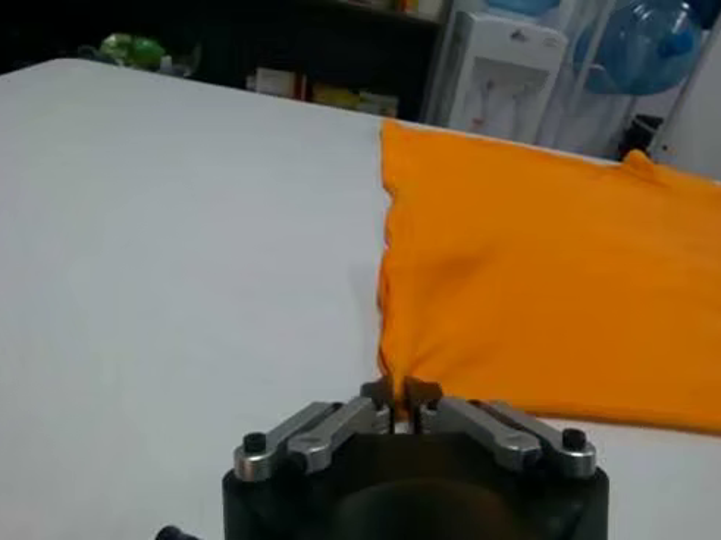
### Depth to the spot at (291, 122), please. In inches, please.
Close to 21.3 in.

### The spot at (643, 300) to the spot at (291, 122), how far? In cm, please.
Roughly 39.3 cm.

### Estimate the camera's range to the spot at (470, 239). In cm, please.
Close to 36.4 cm.

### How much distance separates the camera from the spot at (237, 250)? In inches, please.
The camera is 12.2 in from the spot at (237, 250).

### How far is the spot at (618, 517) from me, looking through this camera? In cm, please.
Maybe 18.6 cm.

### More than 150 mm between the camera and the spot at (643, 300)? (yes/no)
Yes

